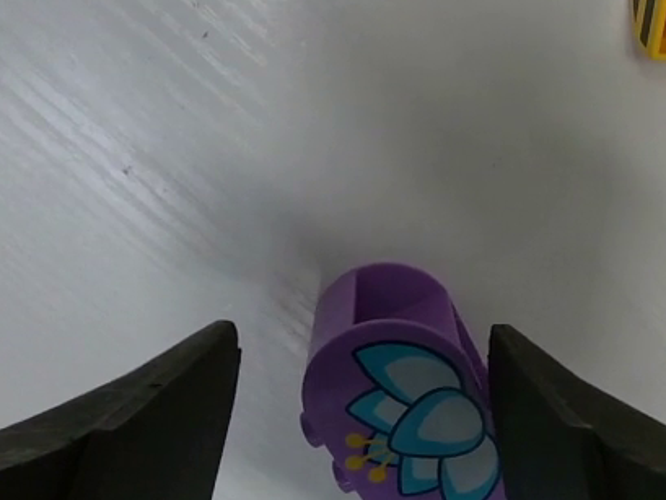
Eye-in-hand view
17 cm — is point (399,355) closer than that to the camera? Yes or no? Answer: yes
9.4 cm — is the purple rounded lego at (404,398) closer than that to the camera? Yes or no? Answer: no
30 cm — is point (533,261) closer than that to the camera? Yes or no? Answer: yes
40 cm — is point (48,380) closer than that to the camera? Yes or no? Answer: yes
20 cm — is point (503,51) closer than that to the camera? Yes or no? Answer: yes
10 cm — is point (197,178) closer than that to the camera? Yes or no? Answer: no
